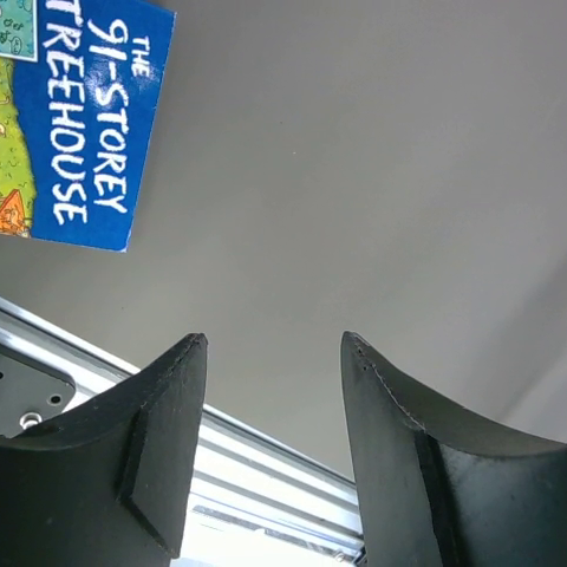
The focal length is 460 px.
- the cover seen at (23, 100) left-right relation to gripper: Left.
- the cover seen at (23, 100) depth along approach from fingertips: 13 cm.
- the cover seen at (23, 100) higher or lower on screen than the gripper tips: Higher.
